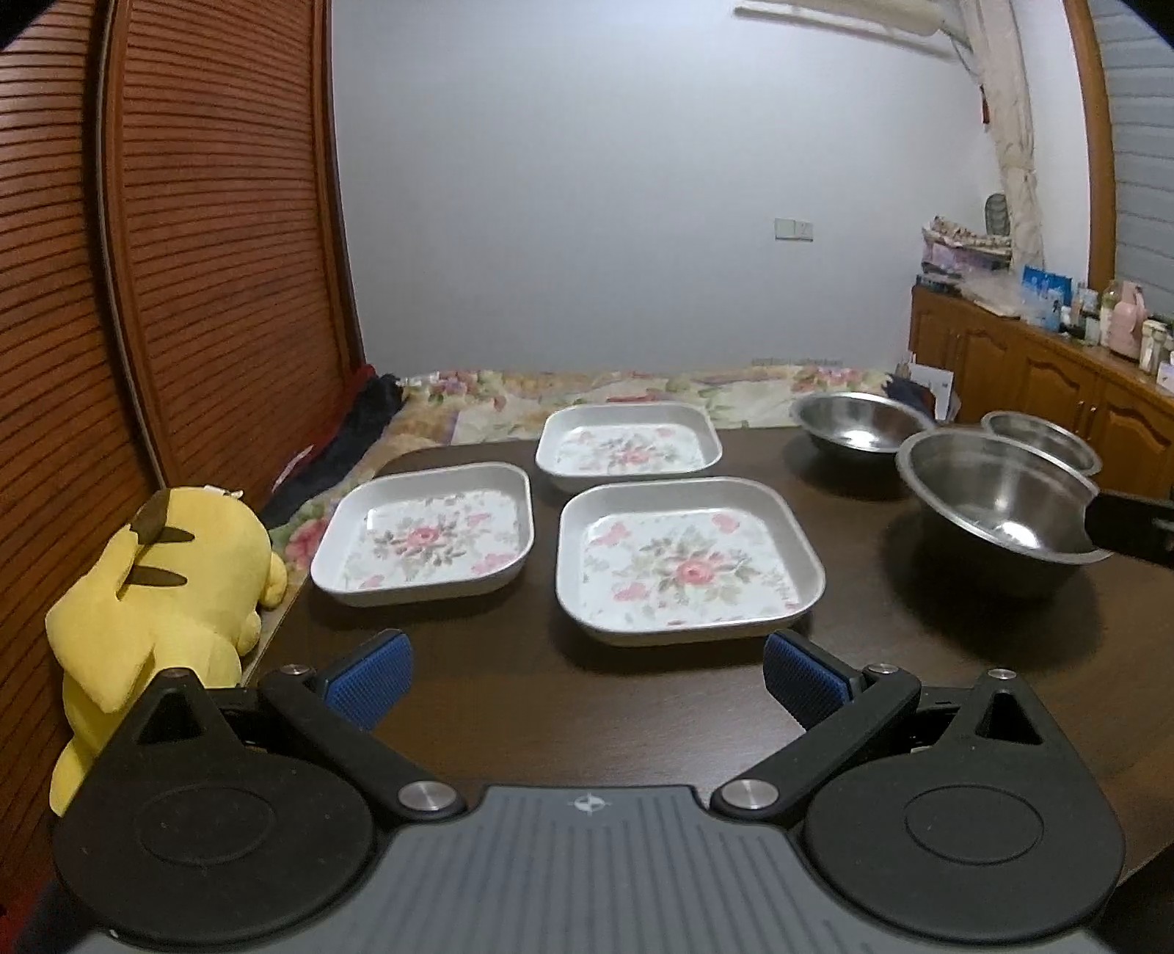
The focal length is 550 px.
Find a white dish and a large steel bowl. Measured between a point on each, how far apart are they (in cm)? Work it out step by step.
White dish: pixel (711, 558), depth ≈ 31.7 cm
Large steel bowl: pixel (858, 428), depth ≈ 44.2 cm
Difference across the image ≈ 19.3 cm
Depth difference = 44.2 − 31.7 = 12.5 cm
Distance = √(difference across the image² + depth difference²) = √(19.3² + 12.5²) = 23.0 cm
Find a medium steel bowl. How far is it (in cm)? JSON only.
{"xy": [1025, 428], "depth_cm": 39.0}
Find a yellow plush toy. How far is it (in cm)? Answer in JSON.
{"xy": [177, 584], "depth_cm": 49.1}
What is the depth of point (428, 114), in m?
1.62
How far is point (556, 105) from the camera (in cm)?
161.2
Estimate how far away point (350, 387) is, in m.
1.20
